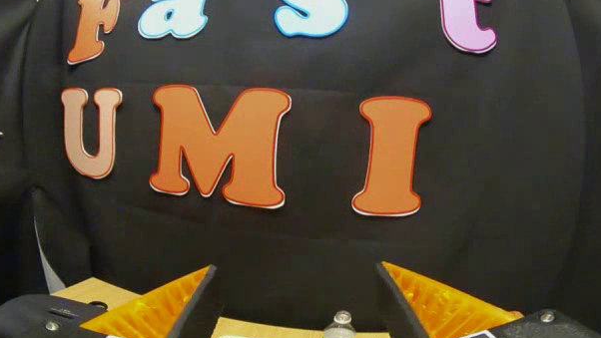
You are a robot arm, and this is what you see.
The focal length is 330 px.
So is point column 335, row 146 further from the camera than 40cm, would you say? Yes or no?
Yes.
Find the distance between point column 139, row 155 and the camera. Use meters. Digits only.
0.786
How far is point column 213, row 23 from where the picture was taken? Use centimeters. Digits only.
73.2
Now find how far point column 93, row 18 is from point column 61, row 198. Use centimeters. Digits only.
69.2
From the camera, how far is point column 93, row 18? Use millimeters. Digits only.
761
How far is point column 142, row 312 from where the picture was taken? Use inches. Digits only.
3.9
